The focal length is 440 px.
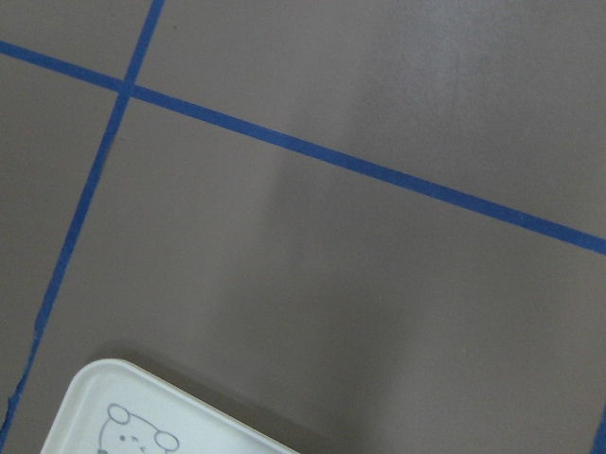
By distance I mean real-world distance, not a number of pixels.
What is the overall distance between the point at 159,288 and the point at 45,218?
110 millimetres

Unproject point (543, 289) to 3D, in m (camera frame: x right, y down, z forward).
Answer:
(0.165, 0.044, 0.300)

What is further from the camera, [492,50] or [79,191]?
[79,191]

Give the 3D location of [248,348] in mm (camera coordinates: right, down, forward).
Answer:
(-40, 91, 322)

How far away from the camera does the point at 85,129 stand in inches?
13.68

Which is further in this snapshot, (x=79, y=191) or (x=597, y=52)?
(x=79, y=191)

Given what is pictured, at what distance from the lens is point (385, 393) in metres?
0.31

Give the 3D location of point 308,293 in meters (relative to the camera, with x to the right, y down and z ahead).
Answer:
(0.004, 0.050, 0.319)

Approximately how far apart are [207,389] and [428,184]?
22.0 centimetres

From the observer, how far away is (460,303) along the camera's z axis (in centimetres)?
30.6

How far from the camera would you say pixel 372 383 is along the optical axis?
0.31m

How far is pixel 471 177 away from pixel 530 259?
7.0 cm

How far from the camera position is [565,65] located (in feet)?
1.00

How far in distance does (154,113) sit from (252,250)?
0.13m

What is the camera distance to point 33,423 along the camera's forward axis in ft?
1.11

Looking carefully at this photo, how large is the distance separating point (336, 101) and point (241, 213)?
0.11m

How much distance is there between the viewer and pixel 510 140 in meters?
0.31

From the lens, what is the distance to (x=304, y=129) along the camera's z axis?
1.070 ft

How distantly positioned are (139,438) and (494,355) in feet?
0.87

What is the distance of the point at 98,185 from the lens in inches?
13.52
